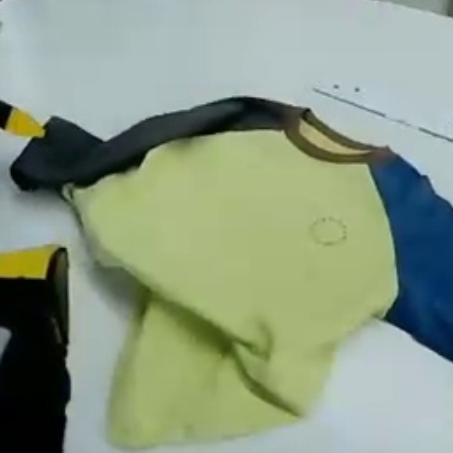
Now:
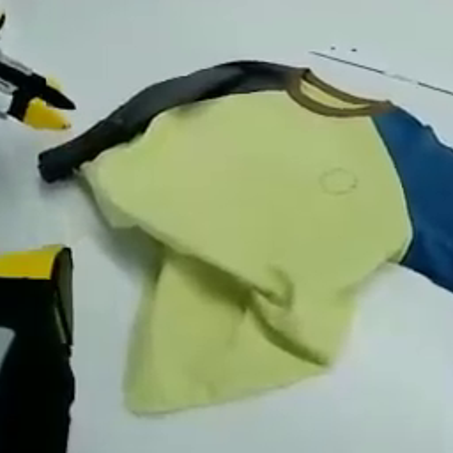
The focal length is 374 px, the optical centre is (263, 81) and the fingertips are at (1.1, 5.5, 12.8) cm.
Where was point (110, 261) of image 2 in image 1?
[98, 296]
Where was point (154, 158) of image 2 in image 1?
[146, 196]
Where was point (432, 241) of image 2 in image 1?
[419, 299]
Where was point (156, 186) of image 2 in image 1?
[146, 227]
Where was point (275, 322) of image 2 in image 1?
[254, 373]
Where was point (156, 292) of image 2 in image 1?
[140, 333]
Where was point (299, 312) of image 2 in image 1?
[278, 364]
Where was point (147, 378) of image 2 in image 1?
[128, 414]
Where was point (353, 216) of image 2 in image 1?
[340, 269]
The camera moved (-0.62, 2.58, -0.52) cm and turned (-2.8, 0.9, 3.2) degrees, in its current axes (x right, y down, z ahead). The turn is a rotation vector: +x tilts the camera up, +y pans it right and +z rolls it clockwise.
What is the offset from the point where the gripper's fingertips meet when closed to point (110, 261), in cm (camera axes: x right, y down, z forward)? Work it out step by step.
In image 1: (98, 296)
Lens distortion: too large to triangulate
Depth: about 25.8 cm
Right of the camera: about -12.3 cm
Down from the camera: about 14.5 cm
From the fingertips = (right, down, depth) - fingertips = (-12.3, 14.5, 25.8) - (1.1, 5.5, 12.8) = (-13.4, 9.0, 13.0) cm
Between the fingers? no
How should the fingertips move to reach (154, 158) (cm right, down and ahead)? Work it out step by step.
In image 1: (146, 196)
Lens distortion: too large to triangulate
Depth: about 32.4 cm
Right of the camera: about -9.8 cm
Down from the camera: about 7.0 cm
From the fingertips = (right, down, depth) - fingertips = (-9.8, 7.0, 32.4) - (1.1, 5.5, 12.8) = (-10.9, 1.5, 19.6) cm
Between the fingers? no
